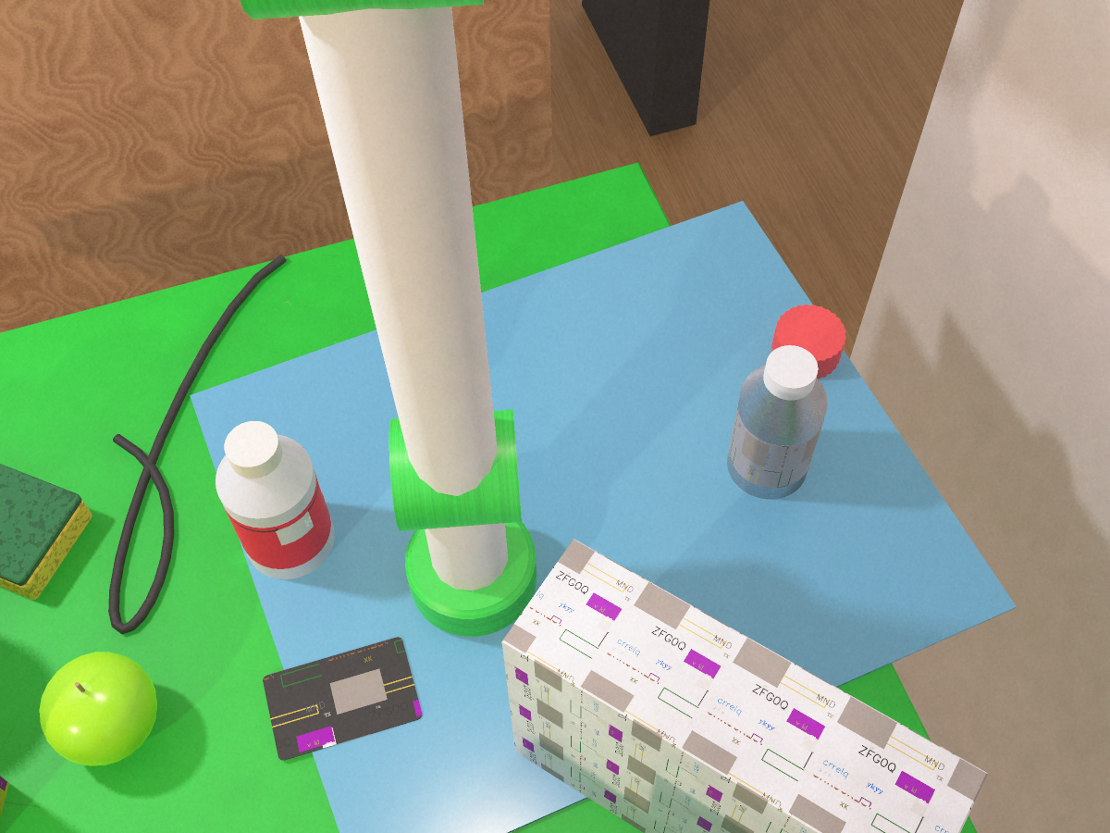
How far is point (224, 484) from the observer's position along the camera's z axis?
748 millimetres

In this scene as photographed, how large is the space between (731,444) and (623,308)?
145 millimetres

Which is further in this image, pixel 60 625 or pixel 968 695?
pixel 968 695

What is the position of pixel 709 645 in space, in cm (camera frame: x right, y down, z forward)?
(7.2, 10.7, 61.1)

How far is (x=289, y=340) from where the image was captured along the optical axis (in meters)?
0.916

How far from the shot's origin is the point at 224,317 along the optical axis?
3.016ft

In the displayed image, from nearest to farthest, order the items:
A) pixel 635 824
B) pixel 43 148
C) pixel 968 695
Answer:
1. pixel 635 824
2. pixel 43 148
3. pixel 968 695

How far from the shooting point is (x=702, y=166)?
2238 mm

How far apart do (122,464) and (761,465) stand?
0.418m

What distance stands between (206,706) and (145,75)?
0.569 m

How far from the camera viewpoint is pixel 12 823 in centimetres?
74.2

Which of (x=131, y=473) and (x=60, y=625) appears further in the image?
(x=131, y=473)

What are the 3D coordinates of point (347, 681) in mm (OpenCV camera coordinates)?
(-124, 158, 780)

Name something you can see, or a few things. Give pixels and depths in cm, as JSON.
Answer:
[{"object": "bottle", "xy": [274, 502], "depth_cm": 74.4}, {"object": "card", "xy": [341, 698], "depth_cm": 77.4}]

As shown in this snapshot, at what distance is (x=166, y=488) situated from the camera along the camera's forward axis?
849 mm

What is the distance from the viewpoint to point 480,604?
0.768 meters

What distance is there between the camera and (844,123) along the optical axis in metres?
2.287

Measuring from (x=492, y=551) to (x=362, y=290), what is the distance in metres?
0.277
